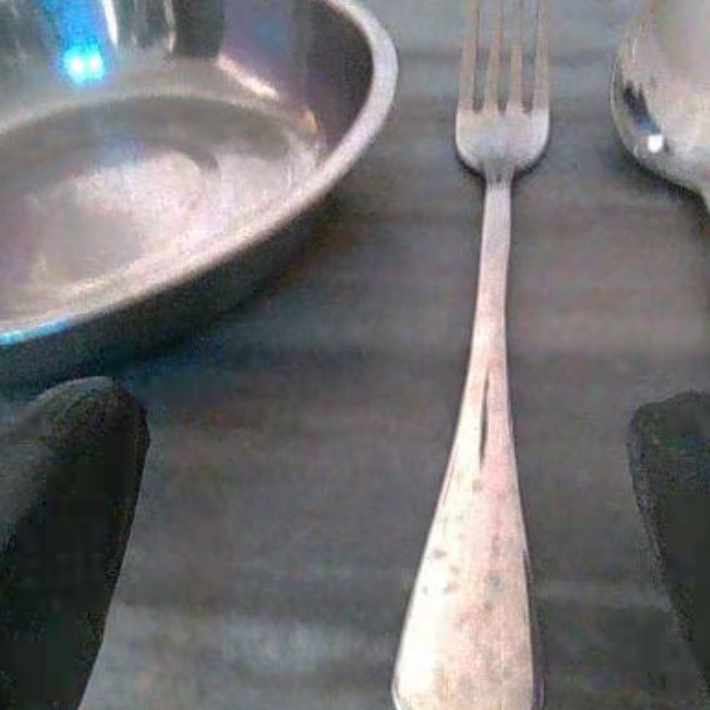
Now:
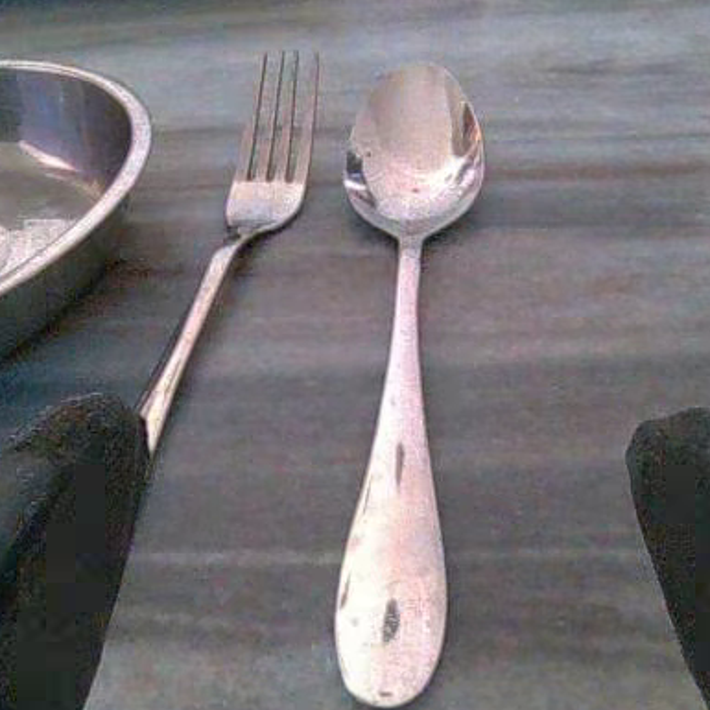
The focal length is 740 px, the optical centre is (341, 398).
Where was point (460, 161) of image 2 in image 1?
out of view
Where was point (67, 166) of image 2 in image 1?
[272, 92]
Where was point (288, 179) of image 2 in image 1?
[526, 111]
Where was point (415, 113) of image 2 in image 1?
out of view
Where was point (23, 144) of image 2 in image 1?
[221, 64]
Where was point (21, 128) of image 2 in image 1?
[220, 45]
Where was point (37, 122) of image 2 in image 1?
[241, 39]
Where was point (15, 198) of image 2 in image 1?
[206, 126]
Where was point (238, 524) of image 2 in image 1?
[563, 546]
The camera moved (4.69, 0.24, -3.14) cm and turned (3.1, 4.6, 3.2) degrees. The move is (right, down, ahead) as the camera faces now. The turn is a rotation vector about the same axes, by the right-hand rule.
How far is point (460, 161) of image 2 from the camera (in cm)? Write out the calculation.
In image 1: out of view, so can't triangulate
Estimated depth: about 20.8 cm
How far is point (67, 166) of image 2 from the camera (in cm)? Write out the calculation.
In image 1: (272, 92)
Lens distortion: small
Without the rotation = (272, 92) rotated by (-3.1, -4.6, -3.2) degrees = (198, 141)
Disparity in x = 198 - 67 = 131 px
Pixels from centre = 198 - 341 = -143 px
Depth = (focal length * move right - pixels from centre * move ahead) / disparity = (740 * 4.69 - (-143) * (-3.14)) / 131 = (3470.6 - 449.02) / 131 = 3021.58 / 131 = 23.1 cm
